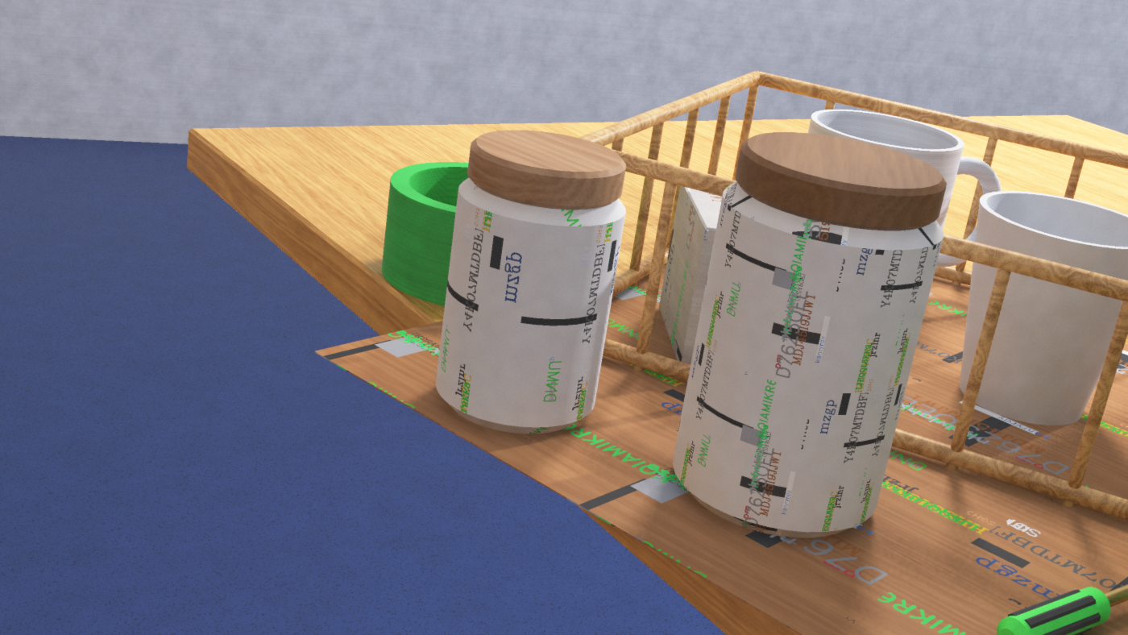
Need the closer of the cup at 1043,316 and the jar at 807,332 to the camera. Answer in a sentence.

Of the cup at 1043,316 and the jar at 807,332, the one in front from the camera's view is the jar.

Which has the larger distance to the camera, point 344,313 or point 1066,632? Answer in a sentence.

In this photo, of point 344,313 and point 1066,632, the more distant one is point 344,313.

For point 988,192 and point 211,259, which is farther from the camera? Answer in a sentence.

Looking at point 988,192 and point 211,259, the one further back is point 211,259.

